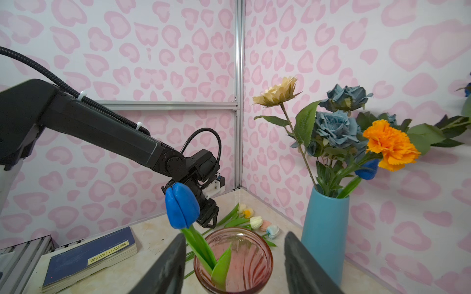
Input: how far is the blue tulip @ 182,204 away from the gripper tips
(Unit: centimeters) Reply in plain English.
Output: My estimate: 8.5 centimetres.
Input: How far is the blue vase @ 326,222 from the end effector fingertips? (Unit: centimeters) Reply in plain English.
Output: It measures 33.1 centimetres.
